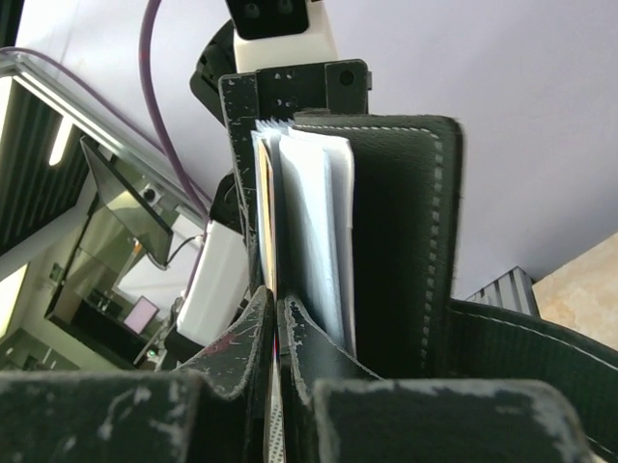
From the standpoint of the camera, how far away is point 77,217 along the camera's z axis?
14.096 ft

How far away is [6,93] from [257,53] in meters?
2.948

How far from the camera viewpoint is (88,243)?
14.094ft

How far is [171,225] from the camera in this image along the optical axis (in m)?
0.808

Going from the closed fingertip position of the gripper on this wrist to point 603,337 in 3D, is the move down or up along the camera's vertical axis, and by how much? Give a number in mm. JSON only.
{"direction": "down", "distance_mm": 101}

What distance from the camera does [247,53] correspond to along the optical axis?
0.792 feet

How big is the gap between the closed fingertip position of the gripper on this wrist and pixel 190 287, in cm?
31.8

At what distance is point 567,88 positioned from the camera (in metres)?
0.562

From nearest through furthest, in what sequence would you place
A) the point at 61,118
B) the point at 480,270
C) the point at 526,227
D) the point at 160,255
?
the point at 526,227
the point at 480,270
the point at 160,255
the point at 61,118

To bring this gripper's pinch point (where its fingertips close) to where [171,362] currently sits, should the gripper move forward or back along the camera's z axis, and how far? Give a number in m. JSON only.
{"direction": "forward", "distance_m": 0.346}

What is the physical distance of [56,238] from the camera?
413.9 centimetres

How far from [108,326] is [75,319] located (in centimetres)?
37.4

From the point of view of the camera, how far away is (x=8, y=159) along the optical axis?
2.953 meters

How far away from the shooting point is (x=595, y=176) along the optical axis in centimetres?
60.9

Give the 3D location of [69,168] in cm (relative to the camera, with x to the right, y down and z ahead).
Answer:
(-230.6, -60.8, 388.6)

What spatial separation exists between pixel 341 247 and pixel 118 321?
483.6 cm

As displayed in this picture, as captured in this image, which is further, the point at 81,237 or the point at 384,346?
the point at 81,237

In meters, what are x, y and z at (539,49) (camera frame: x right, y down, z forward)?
(0.296, -0.234, 0.548)

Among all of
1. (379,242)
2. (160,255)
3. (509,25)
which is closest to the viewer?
(379,242)

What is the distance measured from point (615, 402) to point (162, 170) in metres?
0.765

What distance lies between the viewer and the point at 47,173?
359.5 centimetres

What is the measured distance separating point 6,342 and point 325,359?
5.567m

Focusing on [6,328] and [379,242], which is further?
[6,328]

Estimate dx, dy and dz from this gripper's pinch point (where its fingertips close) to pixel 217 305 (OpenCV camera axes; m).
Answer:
(-0.085, 0.056, 0.285)

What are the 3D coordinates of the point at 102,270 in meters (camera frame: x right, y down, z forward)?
(-2.188, 0.415, 4.311)

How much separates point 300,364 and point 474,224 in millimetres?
677

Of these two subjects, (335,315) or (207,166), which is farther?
(207,166)
